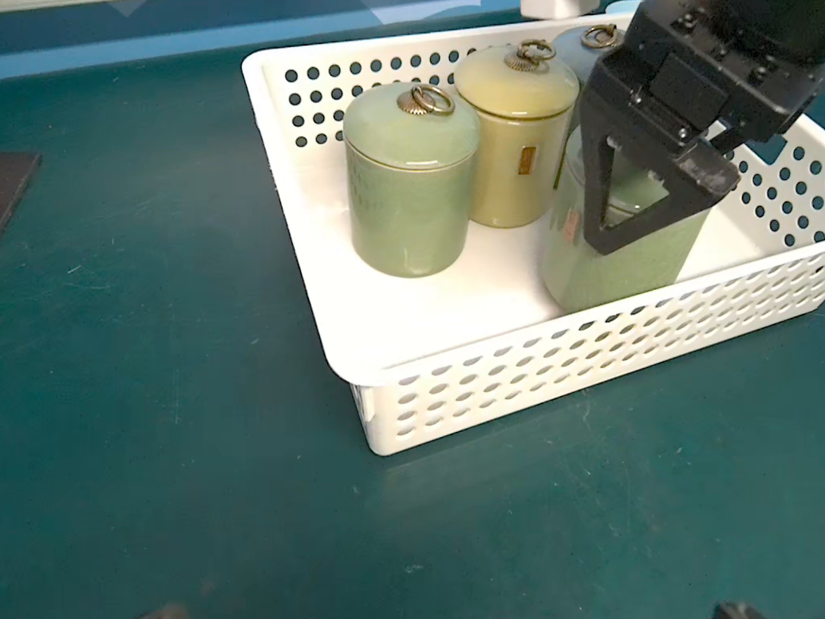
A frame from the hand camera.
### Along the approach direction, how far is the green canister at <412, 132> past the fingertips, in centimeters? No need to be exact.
Around 23 centimeters

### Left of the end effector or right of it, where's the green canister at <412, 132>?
Left

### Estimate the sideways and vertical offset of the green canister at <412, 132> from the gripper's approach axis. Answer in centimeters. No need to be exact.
Left by 2 centimeters / up by 4 centimeters

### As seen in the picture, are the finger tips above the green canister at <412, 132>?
No

